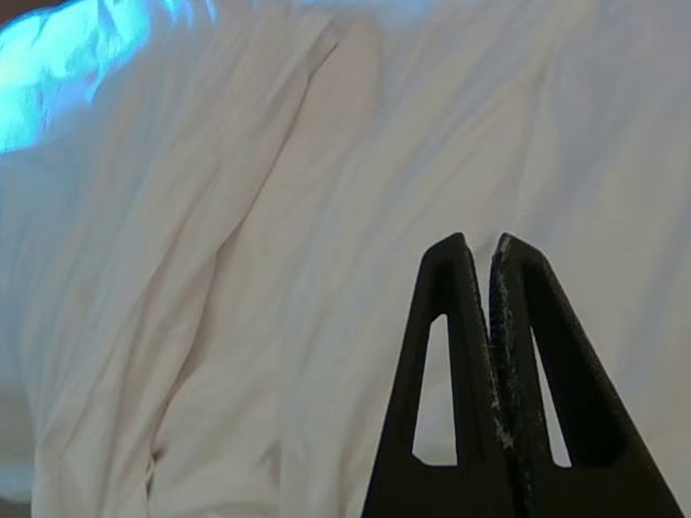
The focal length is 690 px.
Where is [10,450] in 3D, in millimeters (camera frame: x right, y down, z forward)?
(-484, 282, 1064)

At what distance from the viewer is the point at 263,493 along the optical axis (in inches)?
20.40

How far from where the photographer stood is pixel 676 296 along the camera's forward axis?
35.4 centimetres

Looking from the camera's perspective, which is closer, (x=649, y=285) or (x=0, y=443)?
(x=649, y=285)

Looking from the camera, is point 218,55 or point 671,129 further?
point 218,55

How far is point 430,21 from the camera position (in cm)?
75.9

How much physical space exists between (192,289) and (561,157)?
0.345 m

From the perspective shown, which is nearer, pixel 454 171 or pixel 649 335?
pixel 649 335

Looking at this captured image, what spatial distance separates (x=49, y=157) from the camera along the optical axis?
86.0 cm

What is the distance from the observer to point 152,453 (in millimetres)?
580

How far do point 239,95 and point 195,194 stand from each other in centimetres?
13.6

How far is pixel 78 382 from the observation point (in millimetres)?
591

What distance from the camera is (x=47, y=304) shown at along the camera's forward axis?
2.253 feet

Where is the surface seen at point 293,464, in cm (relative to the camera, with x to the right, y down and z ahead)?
(-3.7, 15.2, 51.2)

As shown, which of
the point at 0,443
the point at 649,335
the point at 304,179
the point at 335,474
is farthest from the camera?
the point at 0,443

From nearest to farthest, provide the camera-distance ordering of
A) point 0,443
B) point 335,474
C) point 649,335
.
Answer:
1. point 649,335
2. point 335,474
3. point 0,443

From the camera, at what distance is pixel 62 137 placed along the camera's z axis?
2.850 ft

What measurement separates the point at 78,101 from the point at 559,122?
0.638m

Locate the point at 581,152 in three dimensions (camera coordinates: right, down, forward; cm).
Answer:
(16.0, -7.2, 45.4)

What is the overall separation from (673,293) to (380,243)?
24.0cm

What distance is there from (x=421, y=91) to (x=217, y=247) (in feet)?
0.782

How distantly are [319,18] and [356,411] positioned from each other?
1.725 feet

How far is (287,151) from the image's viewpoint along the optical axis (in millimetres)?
713
